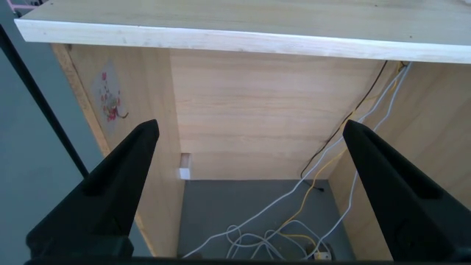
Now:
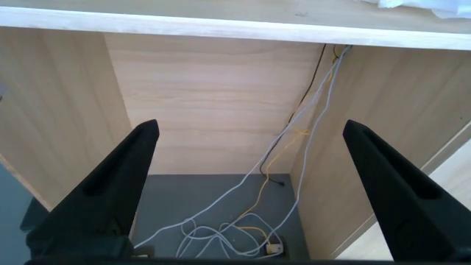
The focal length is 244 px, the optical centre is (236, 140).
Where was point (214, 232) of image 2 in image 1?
[260, 240]
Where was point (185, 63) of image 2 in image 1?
[246, 70]
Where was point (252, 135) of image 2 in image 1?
[299, 141]
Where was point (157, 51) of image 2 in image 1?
[220, 58]
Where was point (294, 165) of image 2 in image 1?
[334, 171]
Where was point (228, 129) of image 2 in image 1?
[276, 136]
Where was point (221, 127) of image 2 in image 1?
[270, 134]
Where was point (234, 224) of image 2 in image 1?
[279, 232]
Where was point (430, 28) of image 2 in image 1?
out of view
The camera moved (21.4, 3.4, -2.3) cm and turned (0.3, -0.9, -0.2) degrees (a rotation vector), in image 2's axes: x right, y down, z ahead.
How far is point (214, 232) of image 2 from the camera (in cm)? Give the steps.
Same point in image 1: (260, 240)
Lens distortion: small
With the camera's turn undone = (260, 240) rotated by (-0.3, 0.9, 0.2) degrees = (264, 242)
Disparity in x = 264 - 214 = 50 px
Pixels from centre = 264 - 236 = 28 px
Depth = (focal length * move right - pixels from centre * move ahead) / disparity = (244 * 21.4 - 28 * (-2.3)) / 50 = (5221.6 - (-64.4)) / 50 = 5286 / 50 = 105.7 cm
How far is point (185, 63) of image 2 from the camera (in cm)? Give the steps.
Same point in image 1: (246, 70)
Lens distortion: small
With the camera's turn undone = (246, 70) rotated by (-0.3, 0.9, 0.2) degrees = (250, 71)
Disparity in x = 250 - 185 = 65 px
Pixels from centre = 250 - 236 = 14 px
Depth = (focal length * move right - pixels from centre * move ahead) / disparity = (244 * 21.4 - 14 * (-2.3)) / 65 = (5221.6 - (-32.2)) / 65 = 5253.8 / 65 = 80.8 cm
